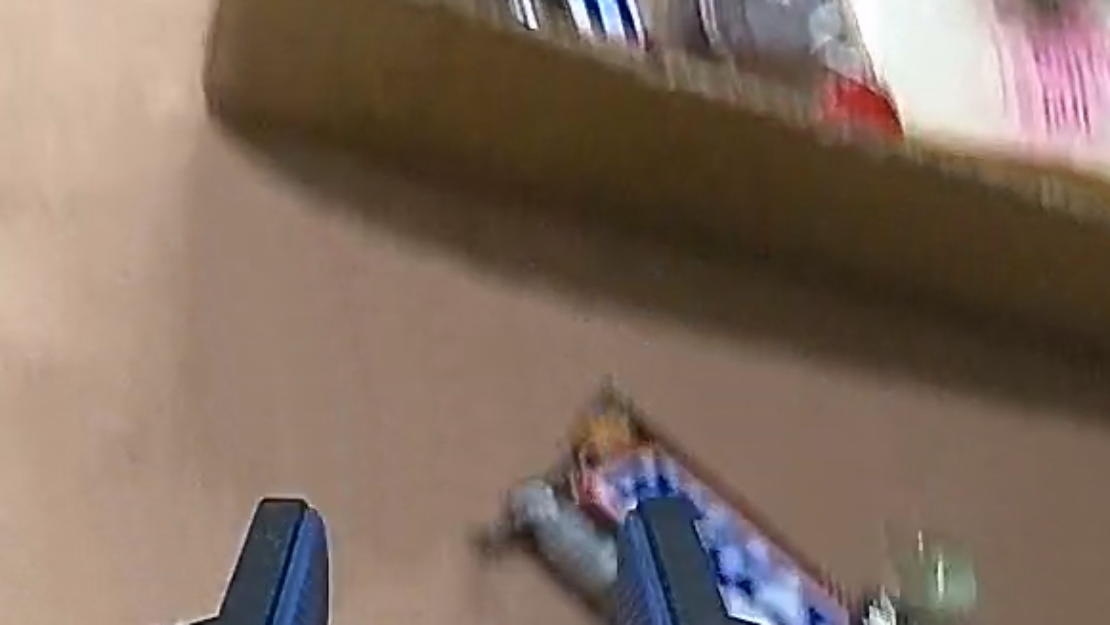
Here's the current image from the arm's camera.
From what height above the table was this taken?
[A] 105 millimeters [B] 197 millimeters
B
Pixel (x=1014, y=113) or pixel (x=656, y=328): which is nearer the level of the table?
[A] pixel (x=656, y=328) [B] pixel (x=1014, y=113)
A
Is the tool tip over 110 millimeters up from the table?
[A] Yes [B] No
B
